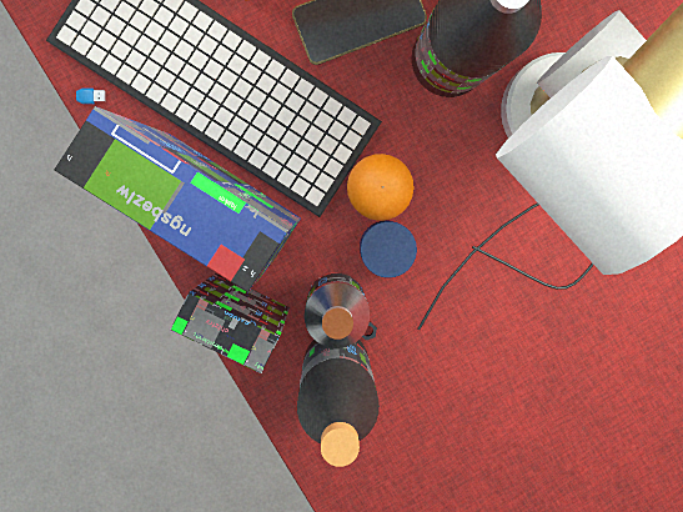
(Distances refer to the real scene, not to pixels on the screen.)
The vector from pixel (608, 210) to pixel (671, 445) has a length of 23 inches.
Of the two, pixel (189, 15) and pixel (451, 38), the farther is pixel (189, 15).
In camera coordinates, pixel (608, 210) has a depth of 18 inches.
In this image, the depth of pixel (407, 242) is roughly 34 inches.
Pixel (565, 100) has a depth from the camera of 18 inches.
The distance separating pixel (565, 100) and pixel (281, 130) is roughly 18 inches.
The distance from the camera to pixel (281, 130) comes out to 34 inches.
